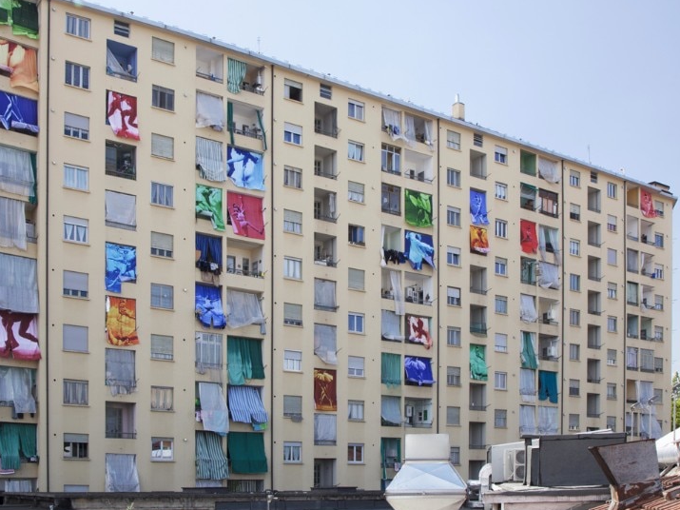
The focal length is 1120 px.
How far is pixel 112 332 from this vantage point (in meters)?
56.7

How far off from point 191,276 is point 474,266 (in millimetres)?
23519

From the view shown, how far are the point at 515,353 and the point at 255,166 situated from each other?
24.9 m

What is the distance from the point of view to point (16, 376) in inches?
2093

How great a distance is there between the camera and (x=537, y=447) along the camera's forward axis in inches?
970

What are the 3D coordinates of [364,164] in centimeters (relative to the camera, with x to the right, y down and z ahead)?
(154, -564, 6929)

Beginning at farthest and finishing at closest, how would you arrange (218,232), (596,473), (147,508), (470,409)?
(470,409)
(218,232)
(147,508)
(596,473)

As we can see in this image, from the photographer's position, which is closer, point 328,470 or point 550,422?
point 328,470

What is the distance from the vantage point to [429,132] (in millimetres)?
73970

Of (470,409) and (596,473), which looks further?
(470,409)

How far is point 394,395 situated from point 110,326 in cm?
2012

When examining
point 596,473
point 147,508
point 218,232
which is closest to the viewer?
point 596,473

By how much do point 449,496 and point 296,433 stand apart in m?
49.7

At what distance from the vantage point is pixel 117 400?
5636 centimetres

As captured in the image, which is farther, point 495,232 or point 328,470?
point 495,232

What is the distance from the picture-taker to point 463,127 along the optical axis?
7626 centimetres

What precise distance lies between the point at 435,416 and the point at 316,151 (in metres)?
18.4

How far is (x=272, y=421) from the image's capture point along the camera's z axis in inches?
2442

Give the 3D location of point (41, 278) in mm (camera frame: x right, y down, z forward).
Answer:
(-14597, 1140, 54301)

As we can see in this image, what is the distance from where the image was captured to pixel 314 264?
216ft

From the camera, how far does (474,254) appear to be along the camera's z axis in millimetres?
75390

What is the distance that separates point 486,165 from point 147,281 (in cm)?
2907

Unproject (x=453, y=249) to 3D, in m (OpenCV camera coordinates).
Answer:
(7.48, -0.35, 73.98)
